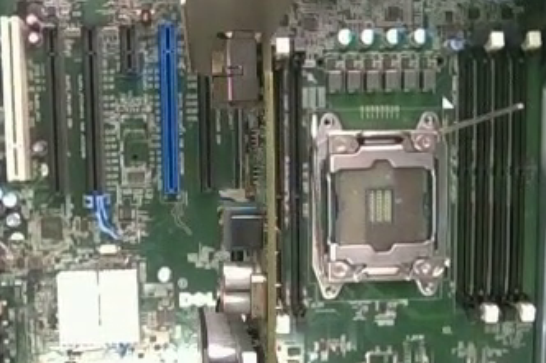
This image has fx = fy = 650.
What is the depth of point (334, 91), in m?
0.35
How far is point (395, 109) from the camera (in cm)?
35.7
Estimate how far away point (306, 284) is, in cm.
36.5
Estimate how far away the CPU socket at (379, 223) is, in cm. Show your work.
Actual size ≈ 8.4 cm
Opposite edges: (378, 131), (380, 282)
Apparent size = √((380 - 378)² + (282 - 131)²) = 151 px
Distance from the camera = focal length · actual size / apparent size = 650 · 8.4 / 151 = 36.2 cm
